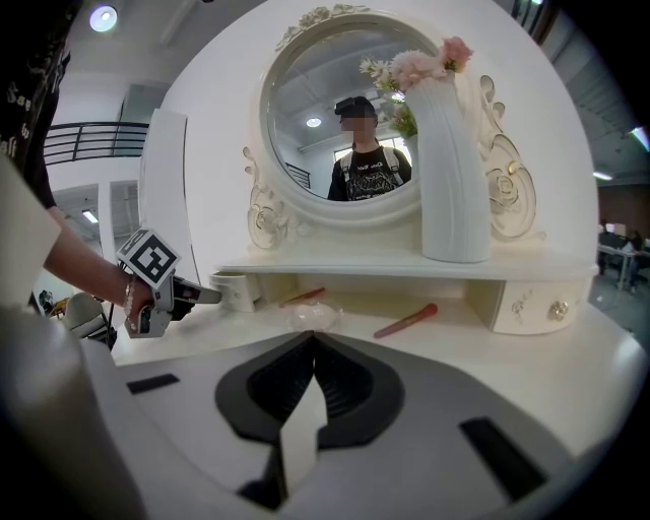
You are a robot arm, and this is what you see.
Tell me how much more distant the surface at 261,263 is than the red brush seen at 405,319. The surface at 261,263 sits 92 millimetres further back.
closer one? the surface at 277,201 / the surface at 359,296 The surface at 359,296 is nearer.
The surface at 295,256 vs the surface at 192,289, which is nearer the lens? the surface at 192,289
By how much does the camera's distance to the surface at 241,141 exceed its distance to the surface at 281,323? That's about 150 millimetres.
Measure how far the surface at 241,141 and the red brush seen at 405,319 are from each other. I'd say 631 millimetres.
